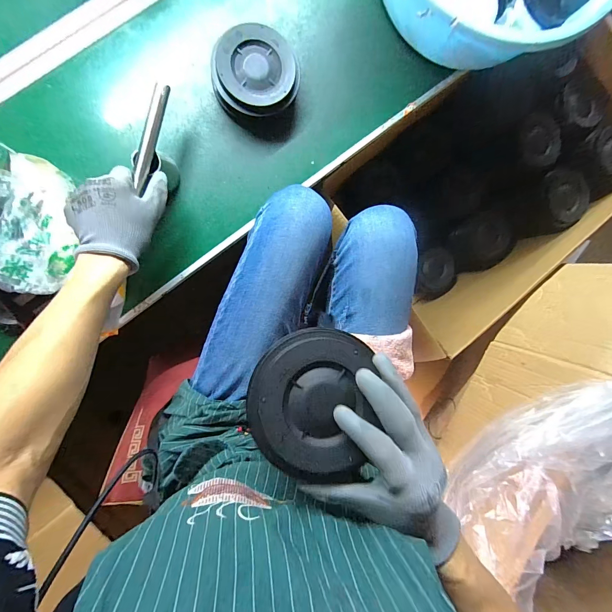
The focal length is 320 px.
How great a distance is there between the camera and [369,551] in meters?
0.261

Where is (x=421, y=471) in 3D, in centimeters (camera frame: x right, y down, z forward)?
(9.1, 13.1, 25.6)

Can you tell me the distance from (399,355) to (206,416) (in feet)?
0.892

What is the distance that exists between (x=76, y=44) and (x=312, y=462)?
2.120 ft

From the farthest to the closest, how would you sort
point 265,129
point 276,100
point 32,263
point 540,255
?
point 540,255 > point 265,129 > point 276,100 > point 32,263

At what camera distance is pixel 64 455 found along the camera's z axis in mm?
928

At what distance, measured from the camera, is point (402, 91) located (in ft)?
1.759

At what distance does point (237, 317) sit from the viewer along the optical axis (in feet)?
1.420

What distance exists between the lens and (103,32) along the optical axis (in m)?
0.477

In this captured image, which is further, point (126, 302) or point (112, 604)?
point (126, 302)

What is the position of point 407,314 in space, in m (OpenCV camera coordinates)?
(0.142, 0.011, 0.455)

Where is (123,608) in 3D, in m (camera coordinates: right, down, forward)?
(-0.103, 0.171, 0.182)

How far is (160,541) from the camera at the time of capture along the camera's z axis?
0.771 feet

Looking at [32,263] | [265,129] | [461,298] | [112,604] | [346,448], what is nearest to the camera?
[112,604]

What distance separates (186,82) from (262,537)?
22.91 inches

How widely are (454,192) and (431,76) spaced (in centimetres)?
31.4

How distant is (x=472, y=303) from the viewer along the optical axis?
80.3cm

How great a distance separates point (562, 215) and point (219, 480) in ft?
2.848

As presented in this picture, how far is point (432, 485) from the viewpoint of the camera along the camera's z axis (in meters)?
0.255

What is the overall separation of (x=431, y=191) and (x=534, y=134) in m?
0.232

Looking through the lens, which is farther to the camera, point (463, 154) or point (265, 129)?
point (463, 154)

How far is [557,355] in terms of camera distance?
0.549 m

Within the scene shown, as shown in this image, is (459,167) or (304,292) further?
(459,167)
